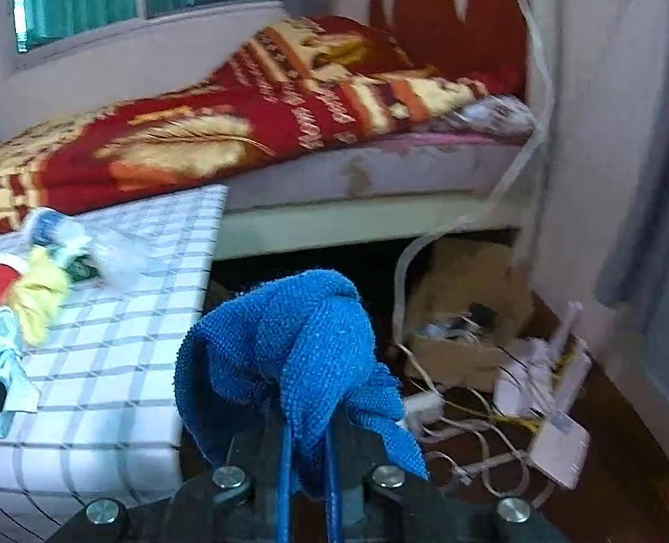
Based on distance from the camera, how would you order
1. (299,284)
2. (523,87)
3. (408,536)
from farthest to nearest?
1. (523,87)
2. (299,284)
3. (408,536)

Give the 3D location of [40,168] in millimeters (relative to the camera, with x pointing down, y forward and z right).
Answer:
(-217, 641, -580)

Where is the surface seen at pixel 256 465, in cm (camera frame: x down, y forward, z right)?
(4.1, 7.9, -1.6)

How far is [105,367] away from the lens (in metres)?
0.29

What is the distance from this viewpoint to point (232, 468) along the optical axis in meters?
0.08

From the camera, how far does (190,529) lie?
59mm

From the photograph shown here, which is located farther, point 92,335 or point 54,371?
point 92,335

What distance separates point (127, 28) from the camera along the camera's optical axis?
1.69 metres

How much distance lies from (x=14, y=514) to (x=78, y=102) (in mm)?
2243

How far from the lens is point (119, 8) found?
65.24 inches

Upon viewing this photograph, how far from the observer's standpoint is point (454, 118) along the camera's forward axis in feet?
2.52

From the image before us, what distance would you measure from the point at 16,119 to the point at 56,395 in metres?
2.35

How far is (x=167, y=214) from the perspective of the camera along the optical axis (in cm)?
57.9

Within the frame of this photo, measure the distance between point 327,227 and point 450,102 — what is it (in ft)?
1.20

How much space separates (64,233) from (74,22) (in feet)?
6.83

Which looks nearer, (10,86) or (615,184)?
(615,184)

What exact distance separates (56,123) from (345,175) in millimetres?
1584

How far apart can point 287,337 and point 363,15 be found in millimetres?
2248

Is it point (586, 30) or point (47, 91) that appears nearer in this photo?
point (586, 30)

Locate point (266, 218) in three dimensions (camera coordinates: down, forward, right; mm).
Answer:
(-105, 785, -133)

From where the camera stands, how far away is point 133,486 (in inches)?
8.50

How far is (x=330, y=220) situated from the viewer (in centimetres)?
81.9

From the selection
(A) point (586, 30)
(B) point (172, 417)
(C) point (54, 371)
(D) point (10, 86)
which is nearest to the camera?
(B) point (172, 417)
